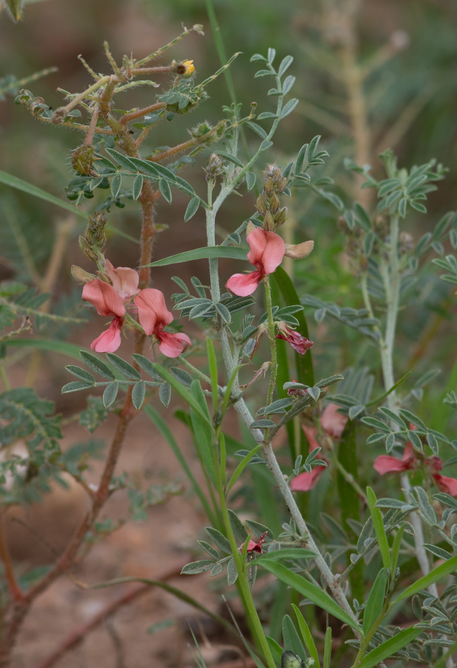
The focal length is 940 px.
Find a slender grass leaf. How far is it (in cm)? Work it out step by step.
Position in the image: (309, 592)
Endpoints: (264, 561), (359, 626)
Apparent size = √((359 − 264)² + (626 − 561)²) = 115 px
Physical size ≈ 2.2 cm
Depth = focal length × physical size ÷ apparent size = 940 × 2.2 ÷ 115 = 18.0 cm
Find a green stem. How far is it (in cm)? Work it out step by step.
Position in the image: (391, 309)
Endpoints: (391, 409), (393, 215)
Apparent size = √((393 − 391)² + (409 − 215)²) = 194 px
Physical size ≈ 5.0 cm
Depth = focal length × physical size ÷ apparent size = 940 × 5.0 ÷ 194 = 24.2 cm
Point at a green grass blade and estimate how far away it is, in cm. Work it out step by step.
Position in the image: (302, 328)
Endpoints: (281, 266), (311, 385)
Apparent size = √((311 − 281)² + (385 − 266)²) = 123 px
Physical size ≈ 3.0 cm
Depth = focal length × physical size ÷ apparent size = 940 × 3.0 ÷ 123 = 22.9 cm
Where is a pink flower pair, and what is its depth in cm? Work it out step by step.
Position in the image: (125, 298)
Endpoints: (90, 281), (184, 349)
Apparent size = √((184 − 90)² + (349 − 281)²) = 116 px
Physical size ≈ 2.4 cm
Depth = focal length × physical size ÷ apparent size = 940 × 2.4 ÷ 116 = 19.4 cm
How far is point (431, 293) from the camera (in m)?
0.32
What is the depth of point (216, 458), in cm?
18.3
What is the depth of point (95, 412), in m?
0.23
